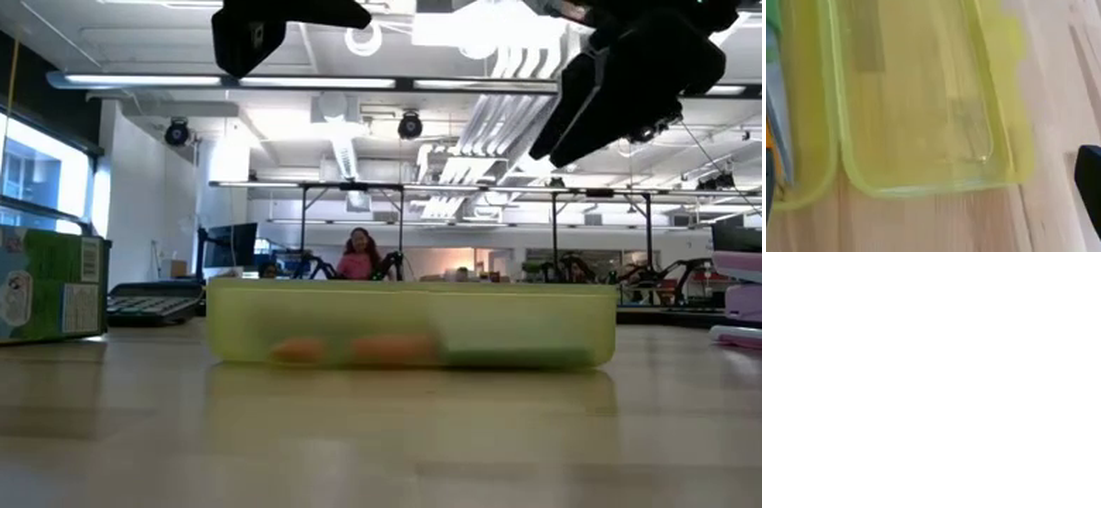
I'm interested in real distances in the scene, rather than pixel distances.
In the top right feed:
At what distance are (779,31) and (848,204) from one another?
0.12m

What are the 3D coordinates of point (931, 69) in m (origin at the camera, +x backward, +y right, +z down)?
(-0.296, -0.002, -0.041)

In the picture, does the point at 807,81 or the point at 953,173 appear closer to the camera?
the point at 807,81

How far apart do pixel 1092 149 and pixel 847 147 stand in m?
0.17

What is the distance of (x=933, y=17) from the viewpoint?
1.013ft

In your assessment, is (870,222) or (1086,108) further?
(1086,108)

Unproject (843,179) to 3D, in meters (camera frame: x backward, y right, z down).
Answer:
(-0.247, -0.055, 0.032)

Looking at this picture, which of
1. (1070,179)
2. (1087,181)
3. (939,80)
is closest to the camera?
(1087,181)

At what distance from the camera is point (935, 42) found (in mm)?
304

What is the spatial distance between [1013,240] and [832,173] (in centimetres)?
13.5

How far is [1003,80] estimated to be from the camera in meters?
0.32

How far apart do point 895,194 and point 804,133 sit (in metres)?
0.07

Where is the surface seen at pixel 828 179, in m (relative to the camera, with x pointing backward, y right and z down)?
(-0.223, -0.058, 0.029)

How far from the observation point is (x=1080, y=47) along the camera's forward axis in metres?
0.37

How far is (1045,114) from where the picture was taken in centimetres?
33.2

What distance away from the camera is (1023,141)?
1.032 ft

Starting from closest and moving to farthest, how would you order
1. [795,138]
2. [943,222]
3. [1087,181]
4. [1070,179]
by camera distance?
1. [1087,181]
2. [795,138]
3. [943,222]
4. [1070,179]

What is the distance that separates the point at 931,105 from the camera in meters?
0.29

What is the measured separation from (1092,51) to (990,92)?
0.12 m

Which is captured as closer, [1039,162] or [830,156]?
[830,156]

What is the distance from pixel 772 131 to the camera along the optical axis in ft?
0.76

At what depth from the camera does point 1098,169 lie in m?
0.10

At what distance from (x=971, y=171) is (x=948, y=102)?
5.1cm
